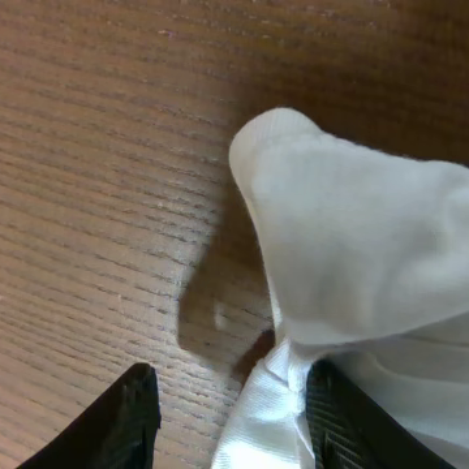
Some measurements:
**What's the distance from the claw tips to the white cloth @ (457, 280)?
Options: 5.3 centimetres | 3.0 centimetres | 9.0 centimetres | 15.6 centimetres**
5.3 centimetres

